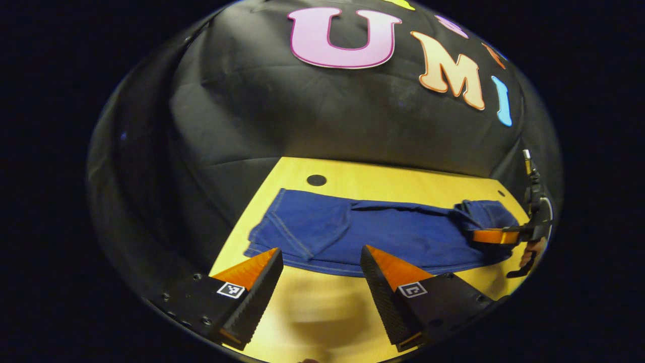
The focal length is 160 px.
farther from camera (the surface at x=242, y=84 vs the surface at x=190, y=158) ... The surface at x=190, y=158
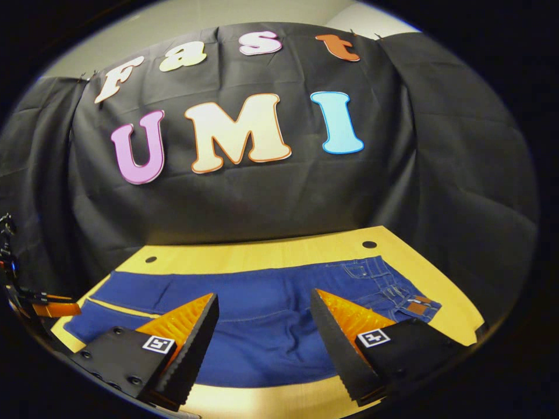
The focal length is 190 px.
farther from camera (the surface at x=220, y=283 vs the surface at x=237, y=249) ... The surface at x=237, y=249
